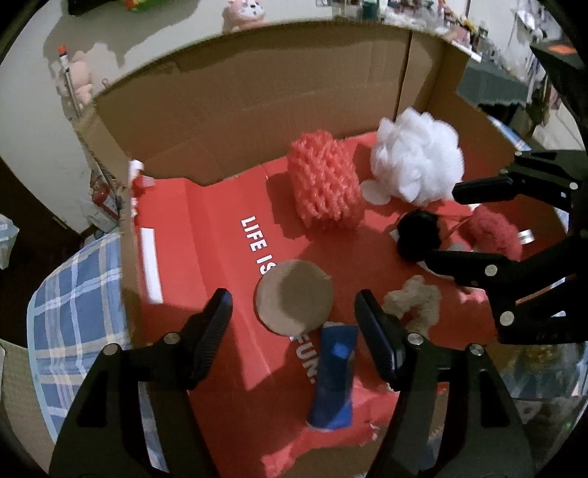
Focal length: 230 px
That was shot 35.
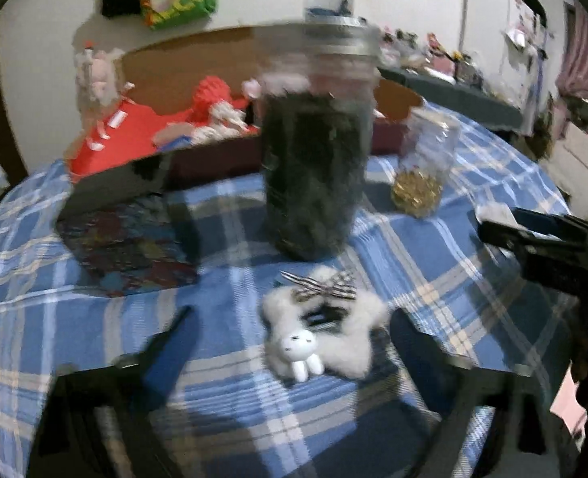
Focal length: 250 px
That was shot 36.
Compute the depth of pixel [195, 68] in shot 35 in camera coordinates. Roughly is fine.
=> 11 cm
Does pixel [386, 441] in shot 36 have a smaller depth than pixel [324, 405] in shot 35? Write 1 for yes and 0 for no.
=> 1
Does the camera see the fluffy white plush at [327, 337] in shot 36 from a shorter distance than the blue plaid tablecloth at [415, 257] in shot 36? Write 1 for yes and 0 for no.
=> 1
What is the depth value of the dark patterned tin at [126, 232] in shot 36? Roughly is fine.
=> 10 cm
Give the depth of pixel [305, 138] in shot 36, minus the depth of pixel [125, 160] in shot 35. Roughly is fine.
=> -3 cm
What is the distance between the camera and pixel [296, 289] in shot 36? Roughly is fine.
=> 12 cm
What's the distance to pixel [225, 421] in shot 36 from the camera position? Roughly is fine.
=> 8 cm
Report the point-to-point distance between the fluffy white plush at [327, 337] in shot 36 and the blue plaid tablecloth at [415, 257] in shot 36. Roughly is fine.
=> 9 cm
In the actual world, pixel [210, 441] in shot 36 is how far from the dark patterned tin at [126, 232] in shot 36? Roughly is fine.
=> 10 cm
